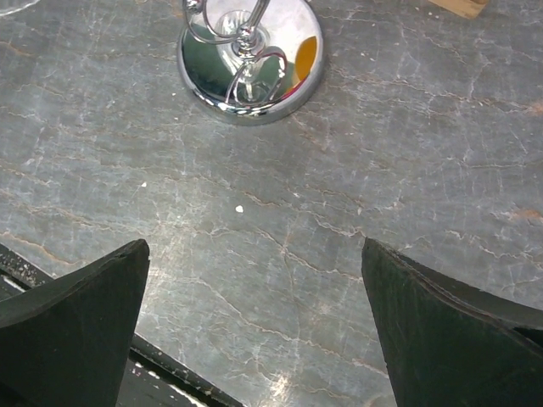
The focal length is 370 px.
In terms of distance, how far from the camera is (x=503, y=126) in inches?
13.55

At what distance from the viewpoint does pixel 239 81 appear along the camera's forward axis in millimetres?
343

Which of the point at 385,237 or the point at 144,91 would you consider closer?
the point at 385,237

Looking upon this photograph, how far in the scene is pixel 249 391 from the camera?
0.324 meters

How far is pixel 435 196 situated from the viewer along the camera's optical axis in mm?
339

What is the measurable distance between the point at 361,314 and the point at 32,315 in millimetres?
296

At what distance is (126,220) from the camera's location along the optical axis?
0.352m

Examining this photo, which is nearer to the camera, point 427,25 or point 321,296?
point 321,296

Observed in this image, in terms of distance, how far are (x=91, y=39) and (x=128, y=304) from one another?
362mm

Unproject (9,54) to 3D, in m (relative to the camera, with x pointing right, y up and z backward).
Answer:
(-0.285, 0.162, -0.385)

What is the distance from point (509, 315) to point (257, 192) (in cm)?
28.3

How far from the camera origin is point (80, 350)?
0.296 feet

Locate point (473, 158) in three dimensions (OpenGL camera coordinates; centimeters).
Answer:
(18.5, 4.2, -34.2)

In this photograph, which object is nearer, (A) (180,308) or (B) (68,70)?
(A) (180,308)

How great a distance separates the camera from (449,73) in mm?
354

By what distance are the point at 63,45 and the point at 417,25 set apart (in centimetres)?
36.7

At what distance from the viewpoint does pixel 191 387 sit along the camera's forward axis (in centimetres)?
32.8
